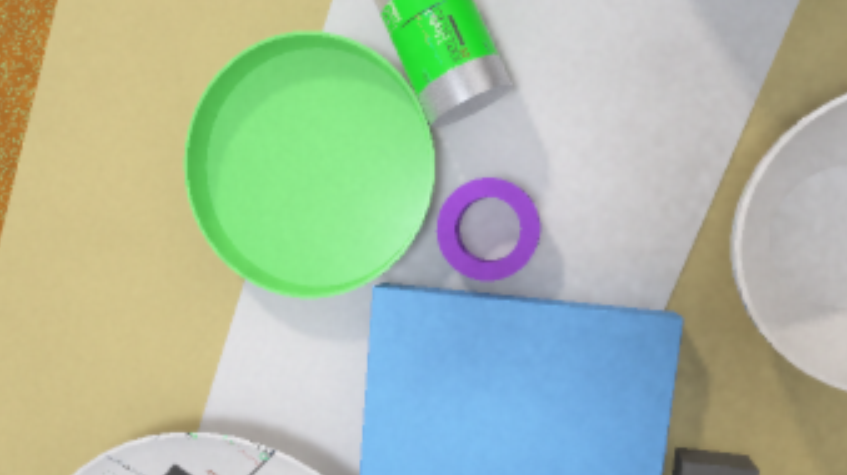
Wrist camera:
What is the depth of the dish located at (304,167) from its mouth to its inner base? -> 1.6 cm
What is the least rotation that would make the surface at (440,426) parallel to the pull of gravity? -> 90°
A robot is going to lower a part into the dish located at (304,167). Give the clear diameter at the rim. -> 13.0 cm
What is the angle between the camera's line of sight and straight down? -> 10°
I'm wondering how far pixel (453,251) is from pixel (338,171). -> 7.6 cm
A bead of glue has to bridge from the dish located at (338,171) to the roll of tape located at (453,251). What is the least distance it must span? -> 0.6 cm
